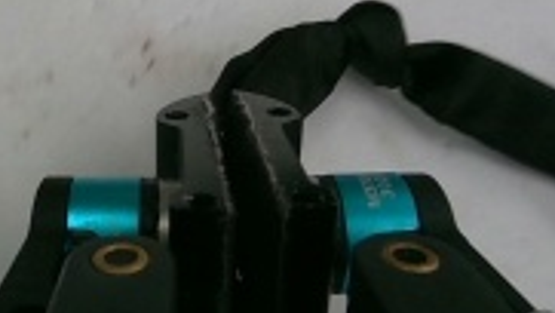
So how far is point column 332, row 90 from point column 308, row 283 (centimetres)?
roughly 6.2 centimetres
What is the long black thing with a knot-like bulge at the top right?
A black fabric strap
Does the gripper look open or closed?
The gripper looks closed or nearly closed, with its two jaws close together.
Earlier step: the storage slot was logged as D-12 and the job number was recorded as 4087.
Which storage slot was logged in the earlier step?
The storage slot was logged as D-12.
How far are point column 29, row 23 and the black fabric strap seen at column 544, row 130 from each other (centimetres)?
roughly 10.5 centimetres
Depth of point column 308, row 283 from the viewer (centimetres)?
roughly 7.9 centimetres
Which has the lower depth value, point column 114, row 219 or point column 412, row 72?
point column 114, row 219
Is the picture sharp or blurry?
The picture is somewhat blurry, with soft edges and little fine detail.
